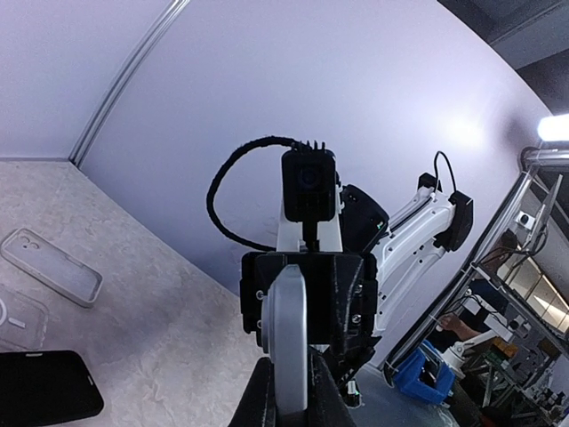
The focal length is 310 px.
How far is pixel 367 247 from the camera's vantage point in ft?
1.037

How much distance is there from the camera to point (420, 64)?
0.679 metres

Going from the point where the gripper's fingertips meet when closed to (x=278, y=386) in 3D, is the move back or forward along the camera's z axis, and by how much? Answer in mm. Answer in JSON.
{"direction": "back", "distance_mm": 26}

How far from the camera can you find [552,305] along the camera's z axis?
352.3 cm

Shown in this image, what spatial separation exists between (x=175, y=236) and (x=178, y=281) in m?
0.206

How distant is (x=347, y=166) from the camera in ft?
2.344

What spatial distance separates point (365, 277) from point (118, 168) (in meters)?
0.719

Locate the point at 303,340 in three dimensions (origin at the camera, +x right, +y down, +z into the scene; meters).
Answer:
(0.004, 0.030, 0.071)

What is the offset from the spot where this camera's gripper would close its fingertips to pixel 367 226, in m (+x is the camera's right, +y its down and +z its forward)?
(0.081, -0.038, 0.215)

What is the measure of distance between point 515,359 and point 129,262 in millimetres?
4038

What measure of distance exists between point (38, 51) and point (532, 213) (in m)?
1.208

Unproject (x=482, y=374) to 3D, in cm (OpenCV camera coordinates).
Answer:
(244.4, 199.2, 302.1)

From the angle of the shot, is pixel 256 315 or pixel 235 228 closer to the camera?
pixel 256 315

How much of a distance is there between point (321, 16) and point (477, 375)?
4192mm

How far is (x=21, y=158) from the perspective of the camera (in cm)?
50.4

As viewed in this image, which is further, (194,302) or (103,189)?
(103,189)

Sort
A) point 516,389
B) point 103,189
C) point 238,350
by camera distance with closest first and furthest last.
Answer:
point 238,350 < point 103,189 < point 516,389

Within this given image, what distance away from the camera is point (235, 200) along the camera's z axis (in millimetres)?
726

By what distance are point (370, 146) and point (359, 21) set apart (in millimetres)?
324

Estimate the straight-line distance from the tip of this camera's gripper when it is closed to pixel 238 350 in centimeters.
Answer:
44.3

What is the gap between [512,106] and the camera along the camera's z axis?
2.235 feet

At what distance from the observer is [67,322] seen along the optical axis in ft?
0.955

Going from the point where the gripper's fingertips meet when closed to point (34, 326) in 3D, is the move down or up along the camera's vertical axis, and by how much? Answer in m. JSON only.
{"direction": "down", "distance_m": 0.070}

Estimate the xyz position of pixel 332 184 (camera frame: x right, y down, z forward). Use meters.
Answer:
(0.030, -0.019, 0.203)

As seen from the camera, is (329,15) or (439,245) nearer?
(439,245)

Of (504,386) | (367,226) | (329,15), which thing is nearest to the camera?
(367,226)

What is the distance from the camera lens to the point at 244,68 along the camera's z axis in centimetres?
69.1
